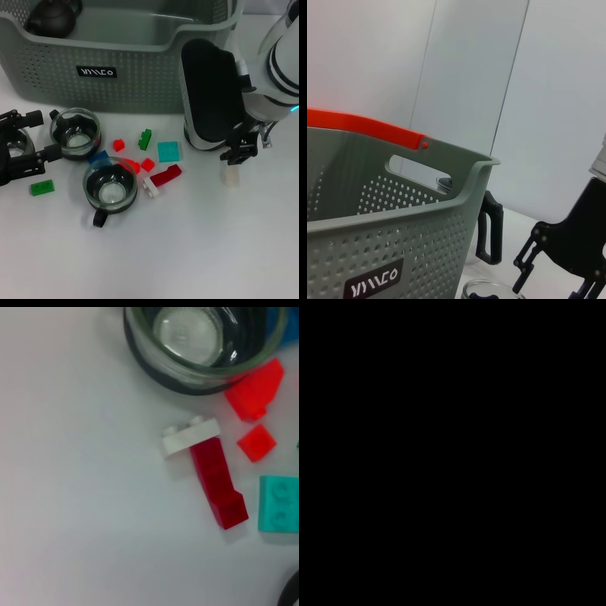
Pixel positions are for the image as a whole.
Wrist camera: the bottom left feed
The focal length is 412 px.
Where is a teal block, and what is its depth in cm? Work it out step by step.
Location: (287, 504)
Opposite edges: (286, 533), (288, 476)
Apparent size = √((288 − 286)² + (533 − 476)²) = 57 px
Real size ≈ 3.3 cm
Depth = focal length × real size ÷ apparent size = 412 × 3.3 ÷ 57 = 23.9 cm
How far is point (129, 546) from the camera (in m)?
0.22
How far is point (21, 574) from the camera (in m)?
0.21
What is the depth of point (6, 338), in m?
0.21
